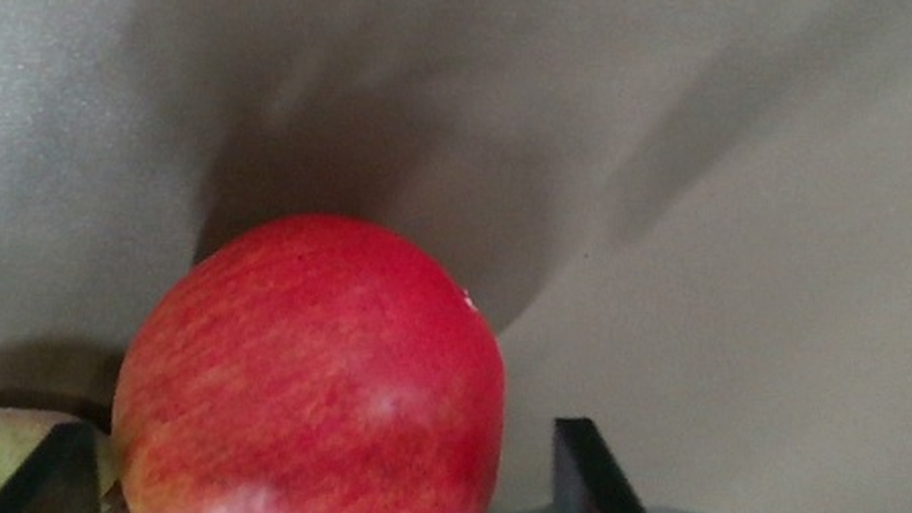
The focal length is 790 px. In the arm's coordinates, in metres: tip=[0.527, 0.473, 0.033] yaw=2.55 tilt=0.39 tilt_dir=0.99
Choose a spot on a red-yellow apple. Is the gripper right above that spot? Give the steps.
Red-yellow apple: at (313, 420)
Going straight down, the gripper lands at: (326, 434)
Gap right in the image: about 0.000 m
Gap up in the image: about 0.027 m
Image right, in the arm's axes = (cos(yaw), sin(yaw)) = (cos(2.55), sin(2.55)) = (-0.830, 0.558)
Image up, in the arm's axes = (-sin(yaw), cos(yaw)) = (-0.558, -0.830)
Move = gap right * image right + gap up * image up = 0.000 * (-0.830, 0.558) + 0.027 * (-0.558, -0.830) = (-0.015, -0.022) m
Target = tip + move = (0.527, 0.473) + (-0.015, -0.022) = (0.512, 0.451) m
Length of the move = sqrt((-0.015)^2 + (-0.022)^2) = 0.027 m
Lined up (within 0.02 m)? 0.027 >= 0.02, so no
